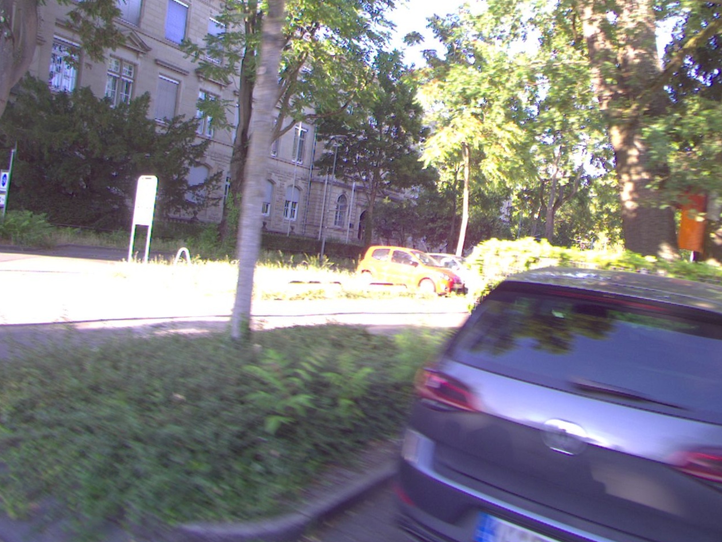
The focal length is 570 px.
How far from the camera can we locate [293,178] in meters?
49.0

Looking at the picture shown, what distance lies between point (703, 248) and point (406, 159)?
74.3 feet

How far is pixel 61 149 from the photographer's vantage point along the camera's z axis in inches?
994

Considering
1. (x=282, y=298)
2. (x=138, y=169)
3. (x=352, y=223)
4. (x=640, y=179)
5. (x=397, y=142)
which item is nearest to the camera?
(x=640, y=179)

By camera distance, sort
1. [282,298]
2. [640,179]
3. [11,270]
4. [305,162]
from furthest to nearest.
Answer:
1. [305,162]
2. [11,270]
3. [282,298]
4. [640,179]

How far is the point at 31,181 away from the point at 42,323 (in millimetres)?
18671

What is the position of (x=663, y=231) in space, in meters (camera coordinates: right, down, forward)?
(5.77, -0.74, 10.21)

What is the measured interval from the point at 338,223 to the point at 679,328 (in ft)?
168

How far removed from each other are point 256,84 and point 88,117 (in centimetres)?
2169

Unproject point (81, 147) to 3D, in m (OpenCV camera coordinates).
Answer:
(-12.43, -5.36, 27.03)

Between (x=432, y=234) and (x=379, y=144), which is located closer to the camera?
(x=379, y=144)

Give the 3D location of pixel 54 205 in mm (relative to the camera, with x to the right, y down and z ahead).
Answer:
(-12386, -2600, 24717)

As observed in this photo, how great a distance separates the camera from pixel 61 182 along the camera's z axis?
965 inches

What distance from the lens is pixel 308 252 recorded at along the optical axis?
3656cm

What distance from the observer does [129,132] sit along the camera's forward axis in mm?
24393

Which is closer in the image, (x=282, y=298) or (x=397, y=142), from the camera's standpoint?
(x=282, y=298)

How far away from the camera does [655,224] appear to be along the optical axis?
10217 millimetres

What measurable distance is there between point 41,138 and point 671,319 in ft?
78.5

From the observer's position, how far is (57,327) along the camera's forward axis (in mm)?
7298

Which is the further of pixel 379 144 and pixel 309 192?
pixel 309 192

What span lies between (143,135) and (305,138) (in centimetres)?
2668

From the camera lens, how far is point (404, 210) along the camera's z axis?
45.9 meters

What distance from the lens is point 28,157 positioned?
82.0 feet
